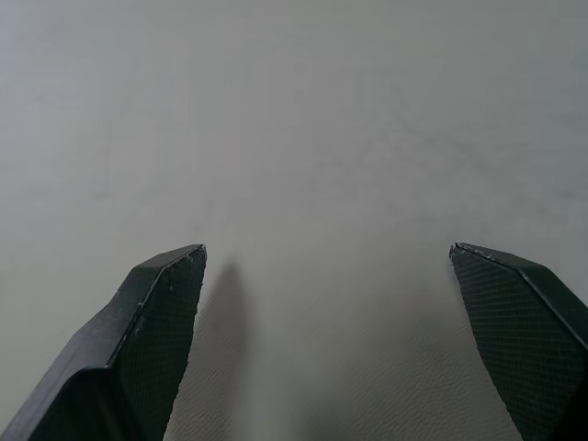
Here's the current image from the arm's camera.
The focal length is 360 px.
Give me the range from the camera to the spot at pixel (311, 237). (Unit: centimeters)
12.1
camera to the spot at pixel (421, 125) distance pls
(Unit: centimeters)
15.4
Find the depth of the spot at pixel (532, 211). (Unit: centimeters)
12.1
